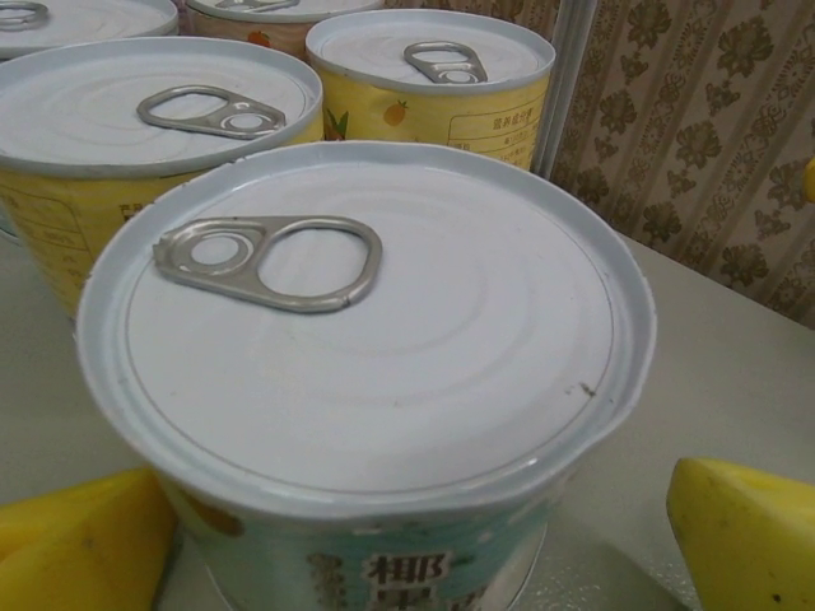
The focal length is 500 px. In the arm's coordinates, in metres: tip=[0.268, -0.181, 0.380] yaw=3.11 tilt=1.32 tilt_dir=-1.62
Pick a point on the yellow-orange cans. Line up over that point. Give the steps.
Yellow-orange cans: at (153, 140)
Where the gripper would land: (421, 487)
Offset right in the picture ~ -0.055 m
Offset up in the picture ~ 0.046 m
Picture right, in the arm's axes = (cos(yaw), sin(yaw)) = (cos(3.11), sin(3.11)) = (-1.000, 0.032)
Picture up, in the arm's axes = (-sin(yaw), cos(yaw)) = (-0.032, -1.000)
Move = offset right * picture right + offset up * picture up = -0.055 * (-1.000, 0.032) + 0.046 * (-0.032, -1.000) = (0.054, -0.048) m
Target = tip + move = (0.268, -0.181) + (0.054, -0.048) = (0.322, -0.229) m
Distance to move = sqrt(0.054**2 + (-0.048)**2) = 0.072 m
Lined up before the move (within 0.02 m)? 0.072 >= 0.02, so no
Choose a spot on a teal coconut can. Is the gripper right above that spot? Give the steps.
Teal coconut can: at (369, 331)
Where the gripper would land: (421, 487)
Offset right in the picture ~ -0.010 m
Offset up in the picture ~ -0.004 m
Picture right, in the arm's axes = (cos(yaw), sin(yaw)) = (cos(3.11), sin(3.11)) = (-1.000, 0.032)
Picture up, in the arm's axes = (-sin(yaw), cos(yaw)) = (-0.032, -1.000)
Move = offset right * picture right + offset up * picture up = -0.010 * (-1.000, 0.032) + (-0.004) * (-0.032, -1.000) = (0.010, 0.004) m
Target = tip + move = (0.268, -0.181) + (0.010, 0.004) = (0.278, -0.177) m
Distance to move = sqrt(0.010**2 + 0.004**2) = 0.011 m
Lined up (within 0.02 m)? 0.011 < 0.02, so yes
